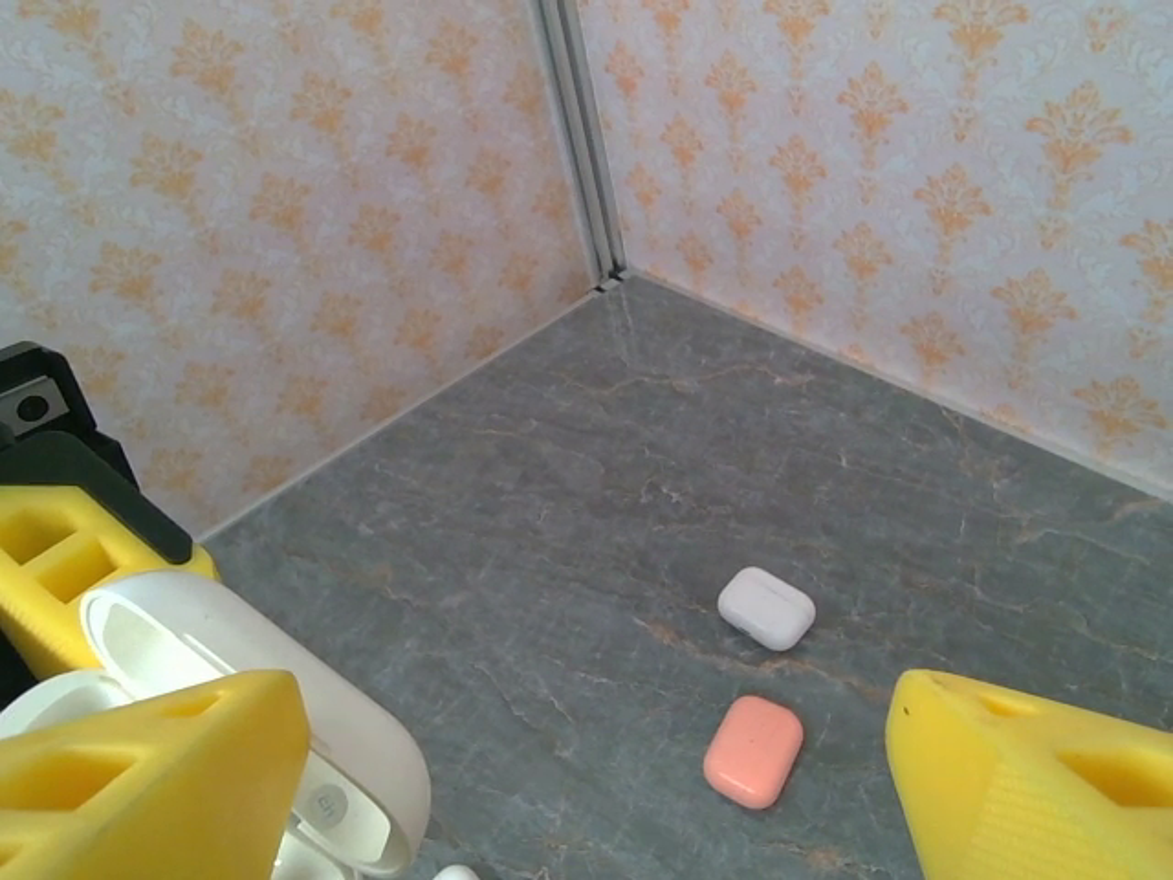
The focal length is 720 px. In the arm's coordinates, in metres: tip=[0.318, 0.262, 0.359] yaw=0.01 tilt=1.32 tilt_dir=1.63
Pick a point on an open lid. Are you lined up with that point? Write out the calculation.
Open lid: pixel (352, 721)
Where the gripper would land if lowered straight down: below the picture
Offset right in the picture ≈ -0.034 m
Offset up in the picture ≈ 0.001 m
Picture right, in the arm's axes = (cos(yaw), sin(yaw)) = (cos(0.01), sin(0.01)) = (1.000, 0.010)
Picture up, in the arm's axes = (-sin(yaw), cos(yaw)) = (-0.010, 1.000)
Move = offset right × picture right + offset up × picture up = -0.034 × (1.000, 0.010) + 0.001 × (-0.010, 1.000) = (-0.034, 0.001) m
Target = tip + move = (0.318, 0.262) + (-0.034, 0.001) = (0.284, 0.263) m
Distance to move = √((-0.034)² + 0.001²) = 0.034 m
Lined up (within 0.02 m)? 0.034 ≥ 0.02, so no
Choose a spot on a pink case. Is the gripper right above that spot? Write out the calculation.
Pink case: pixel (754, 752)
Where the gripper would land if lowered straight down: below the picture
Offset right in the picture ≈ 0.027 m
Offset up in the picture ≈ 0.141 m
Picture right, in the arm's axes = (cos(yaw), sin(yaw)) = (cos(0.01), sin(0.01)) = (1.000, 0.010)
Picture up, in the arm's axes = (-sin(yaw), cos(yaw)) = (-0.010, 1.000)
Move = offset right × picture right + offset up × picture up = 0.027 × (1.000, 0.010) + 0.141 × (-0.010, 1.000) = (0.026, 0.141) m
Target = tip + move = (0.318, 0.262) + (0.026, 0.141) = (0.344, 0.403) m
Distance to move = √(0.026² + 0.141²) = 0.143 m
Lined up (within 0.02 m)? 0.143 ≥ 0.02, so no
